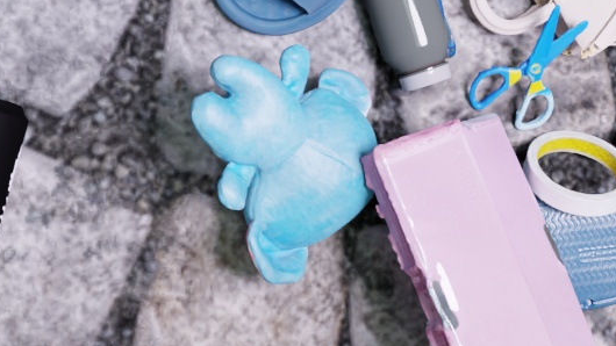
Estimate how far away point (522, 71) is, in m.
0.921
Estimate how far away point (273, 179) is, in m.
0.758
